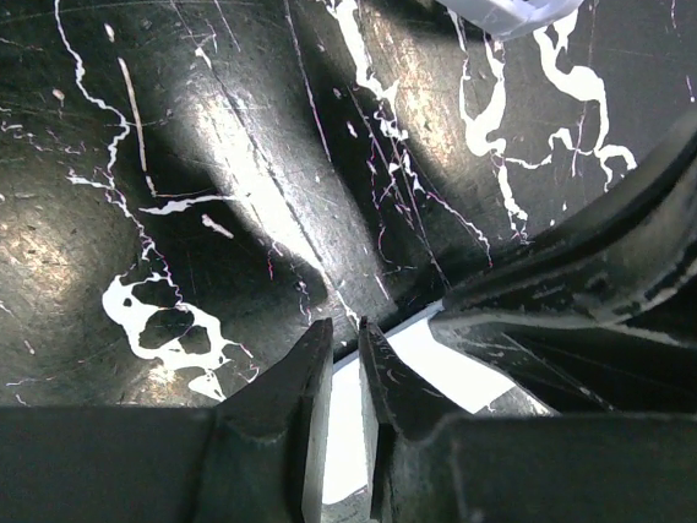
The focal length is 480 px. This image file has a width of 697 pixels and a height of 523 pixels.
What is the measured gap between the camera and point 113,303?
0.140 meters

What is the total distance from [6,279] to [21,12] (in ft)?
0.220

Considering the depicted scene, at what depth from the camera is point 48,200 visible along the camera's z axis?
0.414 ft

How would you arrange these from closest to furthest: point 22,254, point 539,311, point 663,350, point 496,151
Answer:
point 663,350 → point 539,311 → point 22,254 → point 496,151

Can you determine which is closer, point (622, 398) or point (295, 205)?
point (622, 398)

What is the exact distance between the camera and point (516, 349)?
0.127 metres

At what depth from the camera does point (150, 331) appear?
5.77 inches

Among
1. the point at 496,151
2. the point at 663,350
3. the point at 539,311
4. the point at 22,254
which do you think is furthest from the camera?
the point at 496,151

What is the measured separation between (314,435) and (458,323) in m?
0.069

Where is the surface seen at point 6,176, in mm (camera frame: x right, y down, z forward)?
(-87, -22, 121)

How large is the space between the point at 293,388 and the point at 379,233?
87 millimetres

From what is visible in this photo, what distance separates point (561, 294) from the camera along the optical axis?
0.101 meters

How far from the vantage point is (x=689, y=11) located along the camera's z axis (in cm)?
19.2

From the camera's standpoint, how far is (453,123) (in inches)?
6.52

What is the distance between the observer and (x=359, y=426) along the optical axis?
188 mm

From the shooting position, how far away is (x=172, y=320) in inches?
5.82

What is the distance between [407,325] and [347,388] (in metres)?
0.033

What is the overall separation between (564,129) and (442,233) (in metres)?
0.064

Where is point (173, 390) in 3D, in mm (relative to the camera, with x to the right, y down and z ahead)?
(-57, 42, 155)

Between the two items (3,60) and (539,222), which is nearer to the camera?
(3,60)

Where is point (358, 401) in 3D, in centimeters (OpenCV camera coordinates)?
(0.4, 5.4, 18.4)

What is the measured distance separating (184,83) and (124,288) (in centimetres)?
6.1

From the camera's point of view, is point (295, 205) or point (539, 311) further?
point (295, 205)
